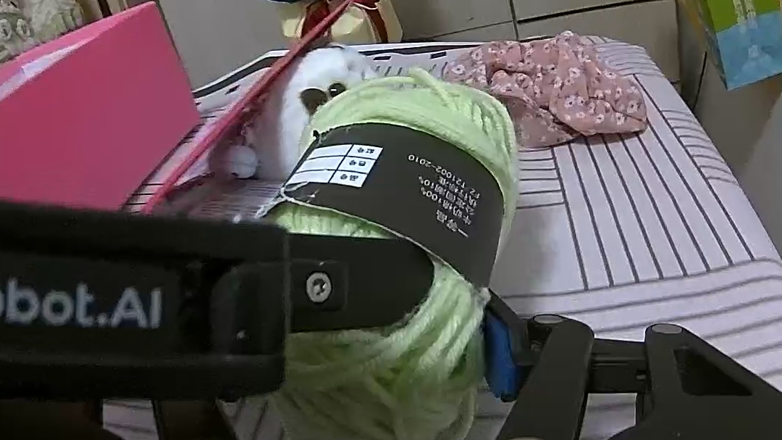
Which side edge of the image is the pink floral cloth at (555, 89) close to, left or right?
Right
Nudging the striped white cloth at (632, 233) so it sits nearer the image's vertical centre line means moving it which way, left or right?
Left
